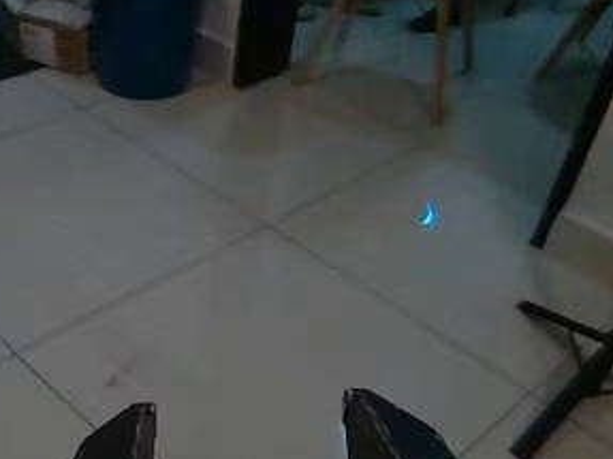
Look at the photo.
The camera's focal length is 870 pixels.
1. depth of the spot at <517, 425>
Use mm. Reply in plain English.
Along the camera's viewing axis, the spot at <517, 425> is 1257 mm out.
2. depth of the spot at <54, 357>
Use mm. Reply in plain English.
Along the camera's viewing axis, the spot at <54, 357> is 1198 mm out.
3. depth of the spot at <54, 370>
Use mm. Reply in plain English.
Along the camera's viewing axis, the spot at <54, 370> is 1179 mm out.
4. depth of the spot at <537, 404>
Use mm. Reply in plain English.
Along the camera's viewing axis, the spot at <537, 404> is 1300 mm out.
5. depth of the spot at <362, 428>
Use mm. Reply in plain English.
Along the camera's viewing axis, the spot at <362, 428> is 103 mm out.
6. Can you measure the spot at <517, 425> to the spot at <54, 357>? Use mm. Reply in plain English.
Measured in 3D, the distance from the spot at <517, 425> to the spot at <54, 357> is 661 mm.
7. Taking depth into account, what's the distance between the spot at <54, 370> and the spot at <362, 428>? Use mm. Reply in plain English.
The direct distance between the spot at <54, 370> and the spot at <362, 428> works out to 1147 mm.
